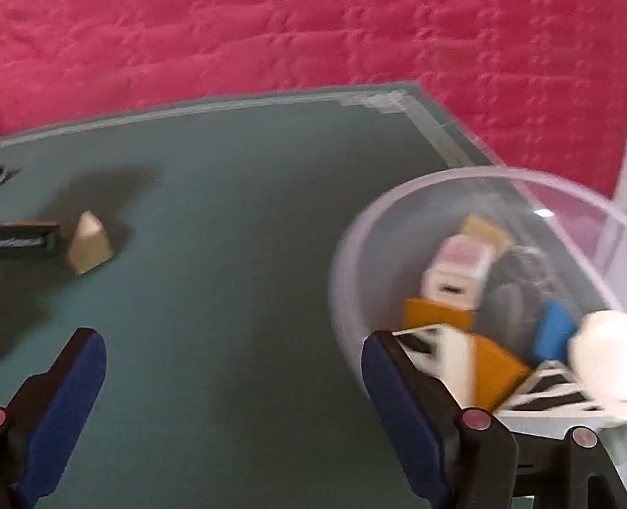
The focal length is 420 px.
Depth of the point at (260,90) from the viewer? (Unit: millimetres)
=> 525 millimetres
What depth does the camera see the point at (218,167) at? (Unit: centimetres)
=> 36.4 centimetres
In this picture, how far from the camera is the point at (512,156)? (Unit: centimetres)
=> 61.6 centimetres
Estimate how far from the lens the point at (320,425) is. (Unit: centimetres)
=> 17.6 centimetres
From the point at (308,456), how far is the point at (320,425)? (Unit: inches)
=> 0.6 inches
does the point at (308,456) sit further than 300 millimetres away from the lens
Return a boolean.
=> False
